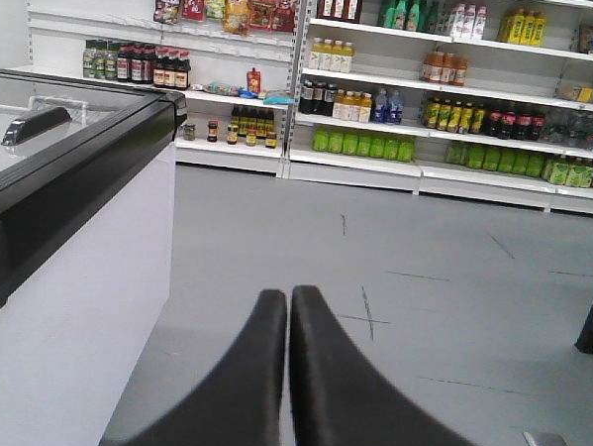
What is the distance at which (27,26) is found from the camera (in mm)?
3246

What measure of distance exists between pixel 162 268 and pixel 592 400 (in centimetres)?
142.7

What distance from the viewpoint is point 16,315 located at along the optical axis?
1.604 feet

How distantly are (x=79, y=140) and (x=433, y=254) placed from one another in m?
2.095

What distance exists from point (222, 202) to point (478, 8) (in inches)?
77.72

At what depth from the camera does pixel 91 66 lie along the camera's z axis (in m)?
3.186

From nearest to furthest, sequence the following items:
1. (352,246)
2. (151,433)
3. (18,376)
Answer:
1. (151,433)
2. (18,376)
3. (352,246)

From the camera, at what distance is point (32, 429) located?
559 millimetres

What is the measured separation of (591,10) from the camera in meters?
3.098

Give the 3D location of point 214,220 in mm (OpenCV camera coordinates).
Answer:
(-422, -12, 2513)

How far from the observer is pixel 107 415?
83.7 cm

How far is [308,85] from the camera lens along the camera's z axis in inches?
127.65

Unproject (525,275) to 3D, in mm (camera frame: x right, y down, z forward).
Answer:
(1106, 250, 2421)

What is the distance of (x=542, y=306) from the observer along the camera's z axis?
2.150m

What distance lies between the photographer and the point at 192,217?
2.503 m

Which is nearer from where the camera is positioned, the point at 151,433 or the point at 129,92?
the point at 151,433

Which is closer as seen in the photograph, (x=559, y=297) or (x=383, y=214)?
(x=559, y=297)

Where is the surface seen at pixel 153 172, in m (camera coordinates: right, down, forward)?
(-0.276, -0.096, 0.941)

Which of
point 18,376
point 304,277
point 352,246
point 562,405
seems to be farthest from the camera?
point 352,246

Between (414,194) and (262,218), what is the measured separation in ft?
4.038

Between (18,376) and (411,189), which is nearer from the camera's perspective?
(18,376)

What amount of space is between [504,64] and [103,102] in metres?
3.128

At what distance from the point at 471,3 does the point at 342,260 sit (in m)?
2.000
